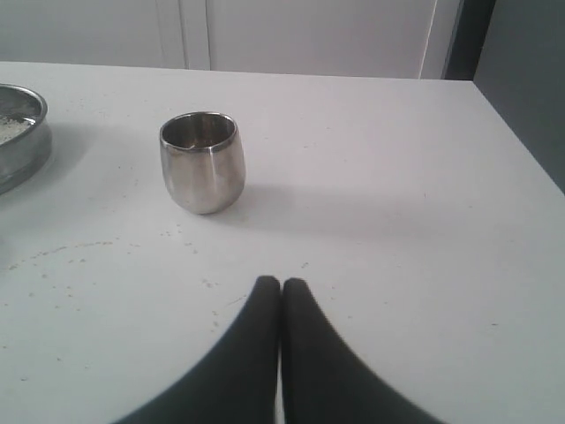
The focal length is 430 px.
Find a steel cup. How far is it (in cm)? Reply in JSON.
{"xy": [201, 163], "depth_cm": 36.3}
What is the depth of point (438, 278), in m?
0.348
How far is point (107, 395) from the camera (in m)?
0.268
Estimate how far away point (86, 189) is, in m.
0.441
